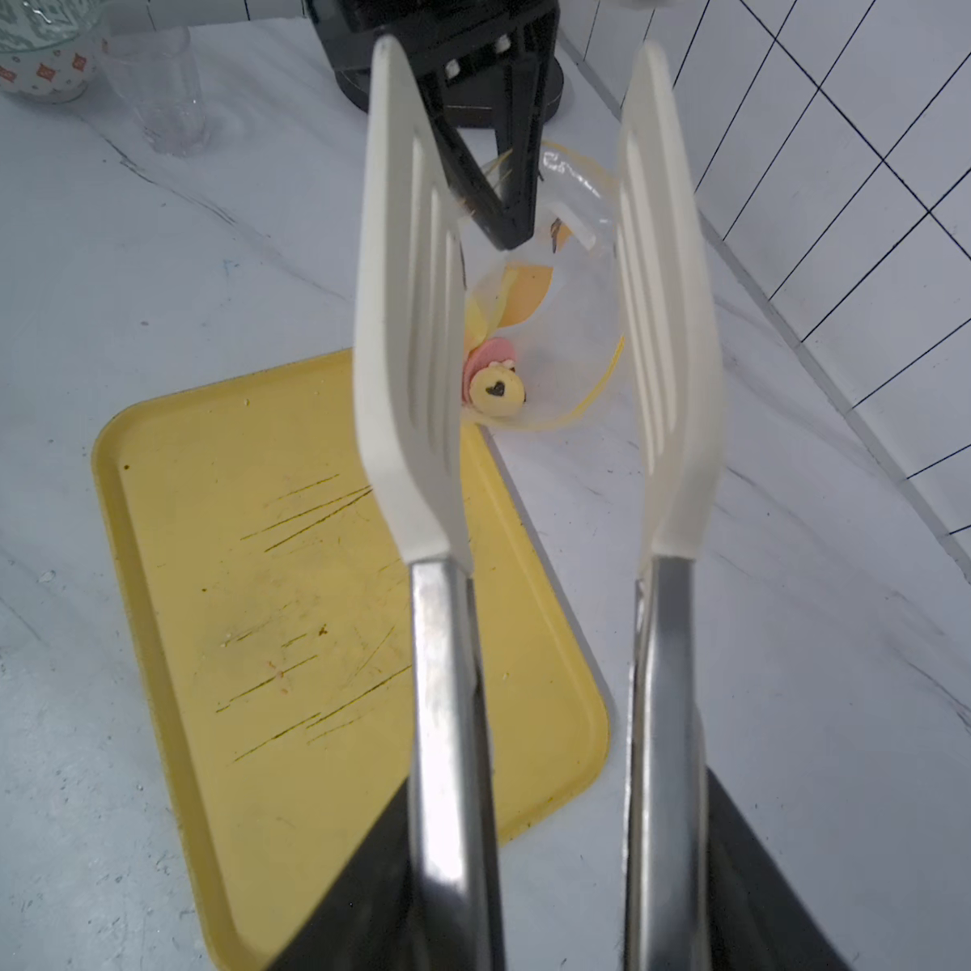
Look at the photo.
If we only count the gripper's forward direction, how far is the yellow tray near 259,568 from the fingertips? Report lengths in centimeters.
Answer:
Roughly 20.4 centimeters
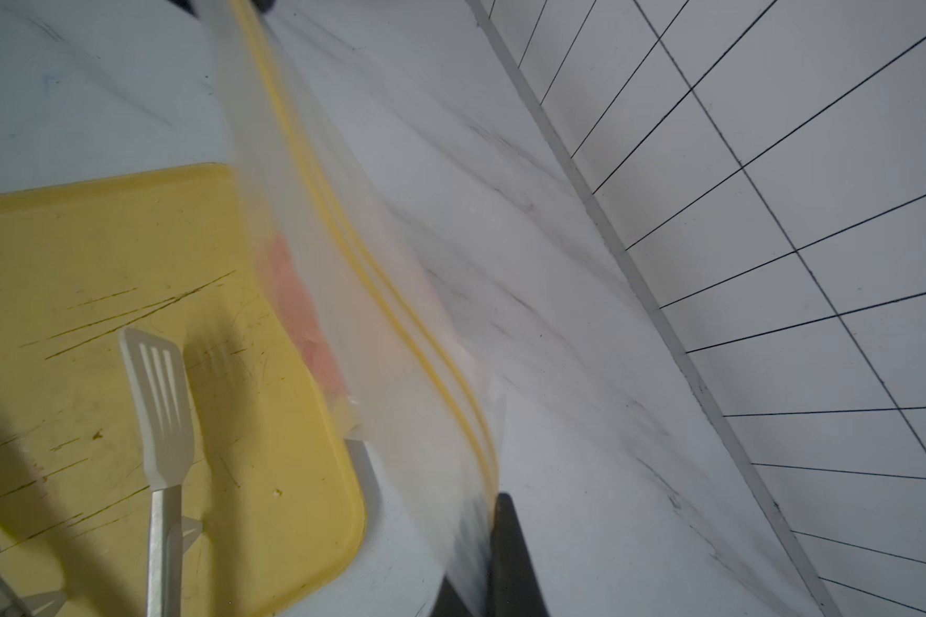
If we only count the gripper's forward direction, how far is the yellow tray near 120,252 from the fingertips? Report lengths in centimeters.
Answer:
Roughly 18.2 centimeters
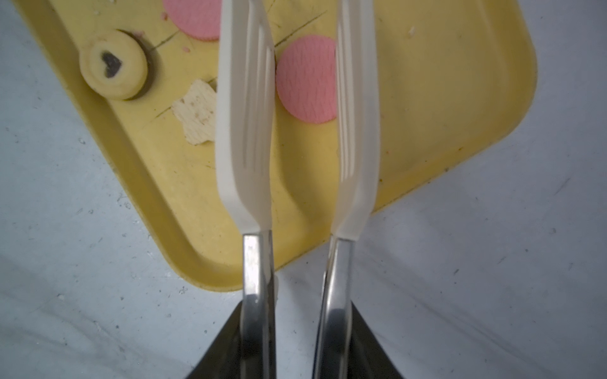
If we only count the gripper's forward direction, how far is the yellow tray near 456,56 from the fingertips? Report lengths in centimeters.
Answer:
Roughly 7.9 centimeters
